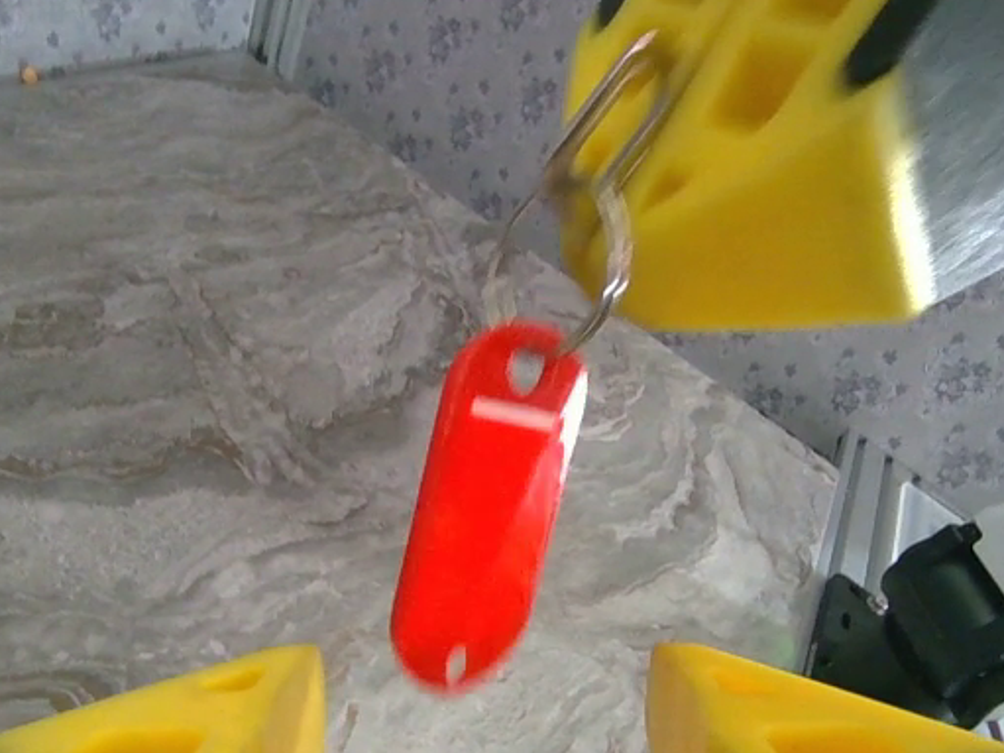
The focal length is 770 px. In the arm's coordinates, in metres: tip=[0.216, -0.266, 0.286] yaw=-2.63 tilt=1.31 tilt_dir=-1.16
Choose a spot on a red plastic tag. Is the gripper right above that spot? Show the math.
Red plastic tag: at (502, 439)
Spot straight below the gripper: below the picture
Offset right in the picture ≈ -0.004 m
Offset up in the picture ≈ 0.026 m
Picture right, in the arm's axes = (cos(yaw), sin(yaw)) = (cos(-2.63), sin(-2.63)) = (-0.872, -0.490)
Picture up, in the arm's axes = (-sin(yaw), cos(yaw)) = (0.490, -0.872)
Move = offset right × picture right + offset up × picture up = -0.004 × (-0.872, -0.490) + 0.026 × (0.490, -0.872) = (0.016, -0.021) m
New position = tip + move = (0.216, -0.266) + (0.016, -0.021) = (0.232, -0.287) m
Distance to move = √(0.016² + (-0.021)²) = 0.026 m
Lined up (within 0.02 m)? 0.026 ≥ 0.02, so no
